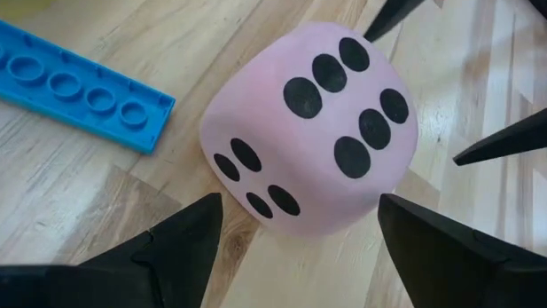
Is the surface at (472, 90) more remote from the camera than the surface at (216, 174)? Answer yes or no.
Yes.

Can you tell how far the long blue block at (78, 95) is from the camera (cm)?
14.0 cm.

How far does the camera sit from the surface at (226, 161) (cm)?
13.7 cm.

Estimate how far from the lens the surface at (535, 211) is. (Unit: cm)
29.5 cm.

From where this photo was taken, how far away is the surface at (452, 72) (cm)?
30.5 cm.

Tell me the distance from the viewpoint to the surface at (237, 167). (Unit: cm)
13.2 cm.

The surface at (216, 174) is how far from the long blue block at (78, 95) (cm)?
7.7 cm.

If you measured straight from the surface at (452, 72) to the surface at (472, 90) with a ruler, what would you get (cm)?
3.2 cm.

